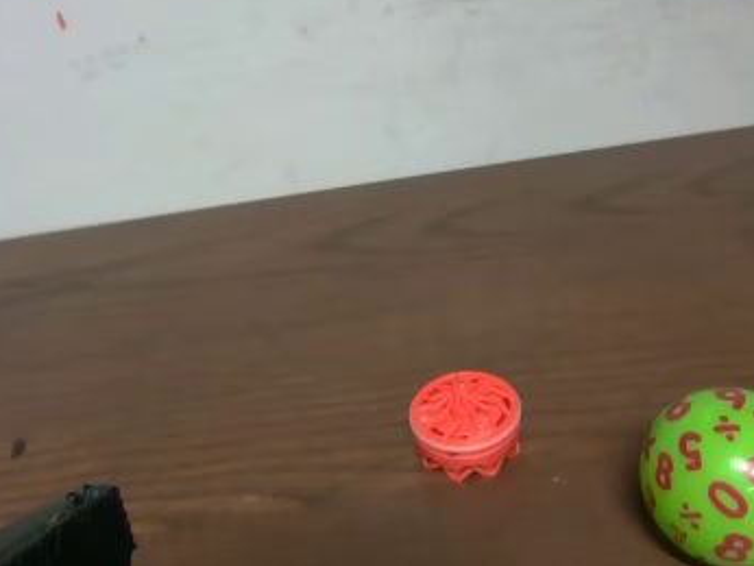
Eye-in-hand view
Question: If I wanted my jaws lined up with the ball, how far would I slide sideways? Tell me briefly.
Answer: Around 95 mm to the right.

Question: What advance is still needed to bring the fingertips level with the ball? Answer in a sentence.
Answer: That'd be 111 mm.

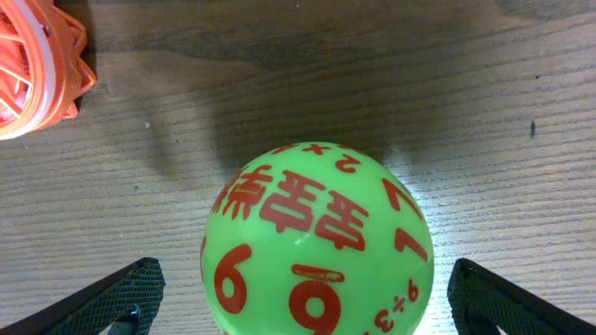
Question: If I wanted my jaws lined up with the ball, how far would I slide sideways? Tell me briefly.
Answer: Around 5 mm to the right.

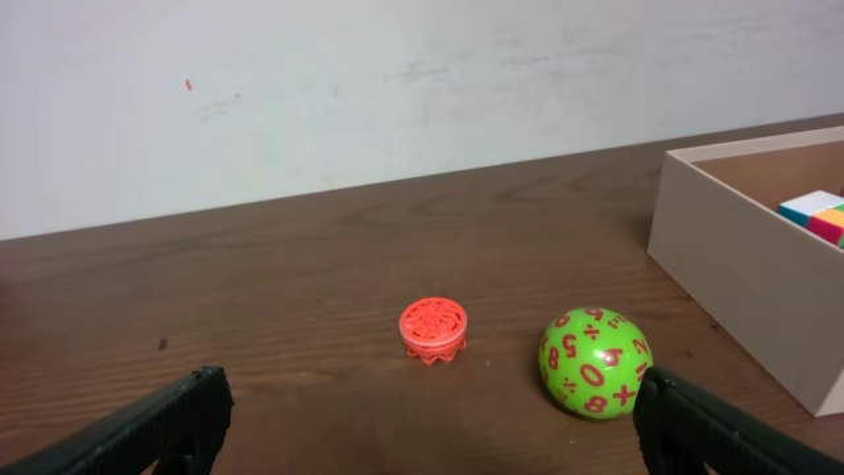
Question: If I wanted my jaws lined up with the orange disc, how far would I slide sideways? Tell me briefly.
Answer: Around 5 mm to the right.

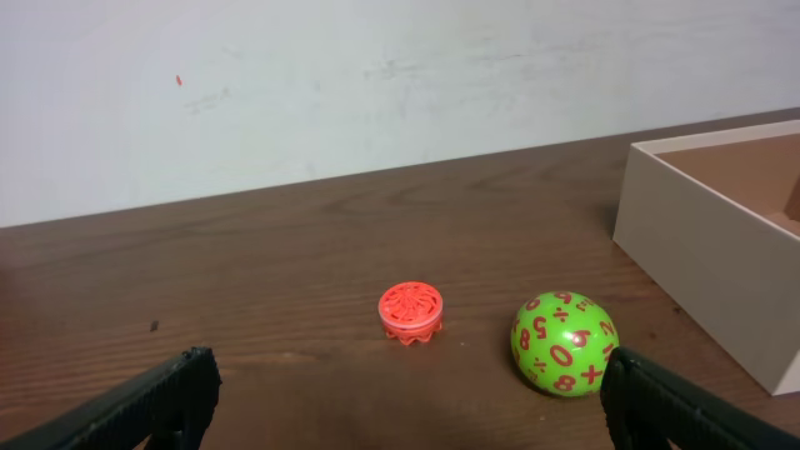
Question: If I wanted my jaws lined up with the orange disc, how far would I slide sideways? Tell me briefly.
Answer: Around 5 mm to the right.

